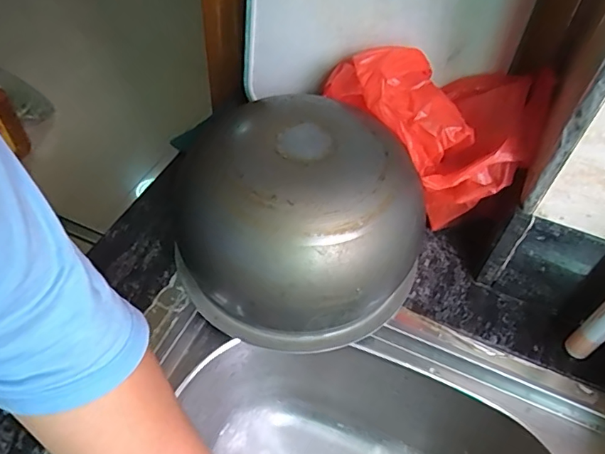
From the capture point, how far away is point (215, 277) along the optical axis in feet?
1.333

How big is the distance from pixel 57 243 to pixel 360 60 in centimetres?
30.2

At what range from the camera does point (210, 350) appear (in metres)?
0.448

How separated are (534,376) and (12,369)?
1.263ft

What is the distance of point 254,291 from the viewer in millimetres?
388

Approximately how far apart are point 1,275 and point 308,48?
38.1cm

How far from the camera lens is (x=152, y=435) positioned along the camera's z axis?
0.342m

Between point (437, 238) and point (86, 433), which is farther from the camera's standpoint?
point (437, 238)

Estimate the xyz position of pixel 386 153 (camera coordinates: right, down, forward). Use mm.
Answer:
(67, -59, 410)

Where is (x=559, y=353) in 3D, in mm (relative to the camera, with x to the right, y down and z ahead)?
(226, 111, 445)

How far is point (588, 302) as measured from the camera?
441 millimetres

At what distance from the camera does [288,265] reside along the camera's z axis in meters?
0.370

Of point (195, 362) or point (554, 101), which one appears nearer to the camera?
point (195, 362)

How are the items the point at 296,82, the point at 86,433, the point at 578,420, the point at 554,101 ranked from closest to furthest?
the point at 86,433
the point at 578,420
the point at 554,101
the point at 296,82

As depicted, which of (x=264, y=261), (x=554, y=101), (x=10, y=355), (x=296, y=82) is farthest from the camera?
(x=296, y=82)

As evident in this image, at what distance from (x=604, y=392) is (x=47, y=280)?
43.6 centimetres

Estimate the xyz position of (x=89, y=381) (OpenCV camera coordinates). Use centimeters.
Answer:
(-12.5, 9.1, 30.8)

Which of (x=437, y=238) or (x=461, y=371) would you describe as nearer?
(x=461, y=371)

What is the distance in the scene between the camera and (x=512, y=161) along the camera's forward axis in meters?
0.414

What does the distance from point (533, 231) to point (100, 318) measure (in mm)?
329

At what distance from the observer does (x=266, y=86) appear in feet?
1.919

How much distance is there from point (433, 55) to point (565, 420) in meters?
0.348

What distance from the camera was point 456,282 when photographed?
486 mm
